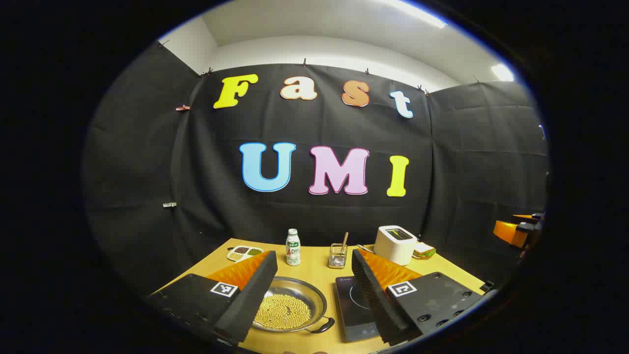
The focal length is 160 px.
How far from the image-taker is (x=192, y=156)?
0.846 metres

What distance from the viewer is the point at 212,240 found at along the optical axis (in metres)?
0.853

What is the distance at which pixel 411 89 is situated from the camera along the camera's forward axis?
3.426 ft

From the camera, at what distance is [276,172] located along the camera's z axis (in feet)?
3.016

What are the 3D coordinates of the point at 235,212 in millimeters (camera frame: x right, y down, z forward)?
(-496, 232, 888)

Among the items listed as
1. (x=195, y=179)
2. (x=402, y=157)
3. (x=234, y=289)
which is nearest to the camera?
(x=234, y=289)

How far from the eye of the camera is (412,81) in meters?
1.058

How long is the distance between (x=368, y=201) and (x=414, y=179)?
0.416m

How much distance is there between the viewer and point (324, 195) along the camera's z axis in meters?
0.943

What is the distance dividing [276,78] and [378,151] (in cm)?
96.6

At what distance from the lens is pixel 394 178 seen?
3.189 ft

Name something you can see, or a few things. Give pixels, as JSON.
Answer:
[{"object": "black induction cooktop", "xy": [352, 307]}, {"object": "shallow steel pot", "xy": [289, 304]}]

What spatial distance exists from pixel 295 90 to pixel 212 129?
26.19 inches

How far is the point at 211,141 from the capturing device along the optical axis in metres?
0.872

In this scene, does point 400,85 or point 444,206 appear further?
point 400,85

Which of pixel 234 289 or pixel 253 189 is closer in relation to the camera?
pixel 234 289

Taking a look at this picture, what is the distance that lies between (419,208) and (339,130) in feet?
2.888

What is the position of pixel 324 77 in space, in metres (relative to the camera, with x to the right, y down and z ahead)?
(0.077, -0.897, 0.974)
